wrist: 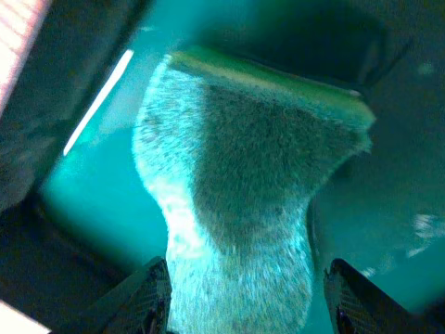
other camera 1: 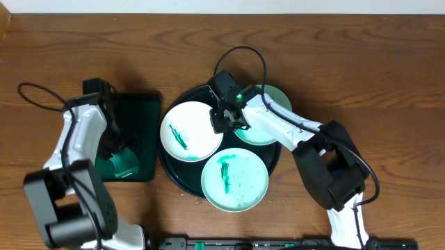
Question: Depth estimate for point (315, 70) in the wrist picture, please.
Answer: 0.104 meters

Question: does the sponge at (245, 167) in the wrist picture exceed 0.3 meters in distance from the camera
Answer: nope

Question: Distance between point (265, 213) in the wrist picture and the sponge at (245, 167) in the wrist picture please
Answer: 0.019 meters

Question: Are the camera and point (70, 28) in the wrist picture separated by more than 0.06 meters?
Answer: yep

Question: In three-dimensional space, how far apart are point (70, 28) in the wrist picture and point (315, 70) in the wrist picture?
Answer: 0.081 meters

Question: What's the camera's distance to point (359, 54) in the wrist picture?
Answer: 0.099 meters

